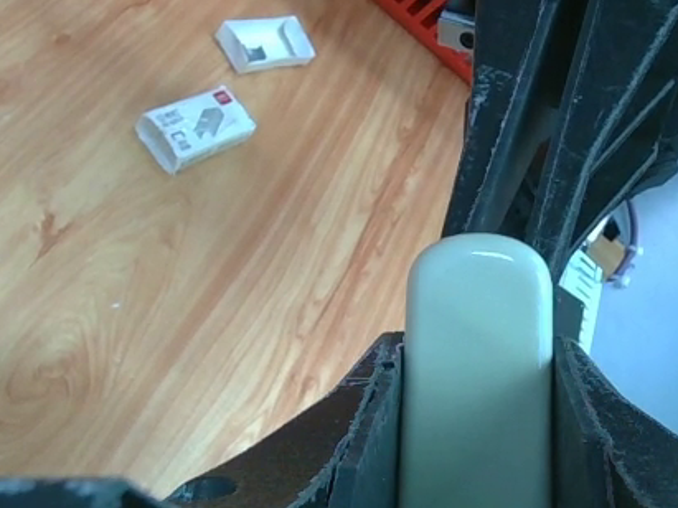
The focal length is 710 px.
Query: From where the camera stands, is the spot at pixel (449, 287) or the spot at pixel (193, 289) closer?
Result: spot at pixel (449, 287)
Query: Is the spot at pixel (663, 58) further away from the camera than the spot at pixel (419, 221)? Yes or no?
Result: no
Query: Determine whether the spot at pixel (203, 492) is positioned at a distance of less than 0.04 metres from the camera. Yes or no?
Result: no
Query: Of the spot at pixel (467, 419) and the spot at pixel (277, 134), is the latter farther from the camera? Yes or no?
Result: yes
